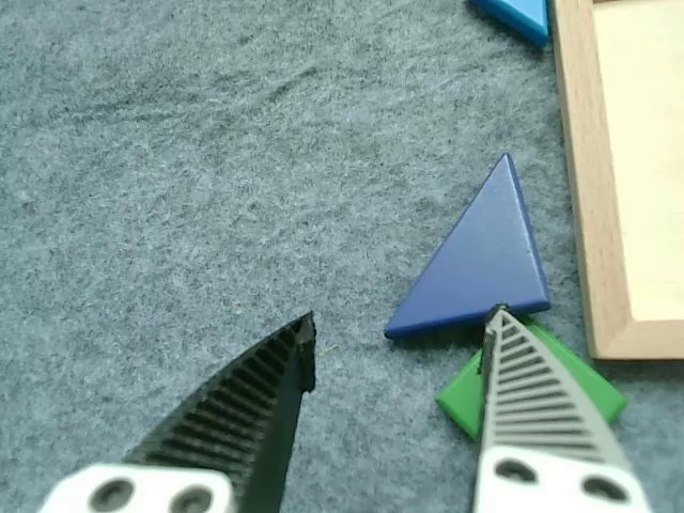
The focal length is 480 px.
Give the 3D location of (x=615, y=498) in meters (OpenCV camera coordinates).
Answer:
(0.037, 0.033, 0.065)

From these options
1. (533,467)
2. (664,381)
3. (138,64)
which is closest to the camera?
(533,467)

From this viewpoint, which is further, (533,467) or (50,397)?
(50,397)

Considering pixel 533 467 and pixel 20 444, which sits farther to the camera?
pixel 20 444

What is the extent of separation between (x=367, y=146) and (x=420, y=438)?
94mm

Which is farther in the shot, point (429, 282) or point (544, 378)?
point (429, 282)

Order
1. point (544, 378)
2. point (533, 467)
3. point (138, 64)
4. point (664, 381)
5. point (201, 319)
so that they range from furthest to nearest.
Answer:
1. point (138, 64)
2. point (201, 319)
3. point (664, 381)
4. point (544, 378)
5. point (533, 467)

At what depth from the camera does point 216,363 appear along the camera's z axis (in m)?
0.16

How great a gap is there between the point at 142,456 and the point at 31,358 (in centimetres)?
12.8

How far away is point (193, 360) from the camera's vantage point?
0.538ft

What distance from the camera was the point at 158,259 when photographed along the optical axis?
0.574 feet

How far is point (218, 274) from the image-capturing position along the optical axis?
0.17 m

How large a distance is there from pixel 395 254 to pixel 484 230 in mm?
29

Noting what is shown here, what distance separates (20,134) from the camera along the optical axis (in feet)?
0.66

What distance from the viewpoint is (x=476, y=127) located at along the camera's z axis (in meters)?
0.15

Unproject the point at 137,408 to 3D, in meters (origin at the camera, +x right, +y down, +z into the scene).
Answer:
(-0.070, 0.052, 0.166)

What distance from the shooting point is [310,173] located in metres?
0.17

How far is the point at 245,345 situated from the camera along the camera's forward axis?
16.1 centimetres

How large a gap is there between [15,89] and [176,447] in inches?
7.49

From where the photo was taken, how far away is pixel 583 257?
0.441 ft

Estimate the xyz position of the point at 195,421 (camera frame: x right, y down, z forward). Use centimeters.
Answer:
(-2.7, 3.1, 9.0)

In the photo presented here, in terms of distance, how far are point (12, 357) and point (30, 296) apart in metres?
0.02

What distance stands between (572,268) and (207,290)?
11.7 centimetres
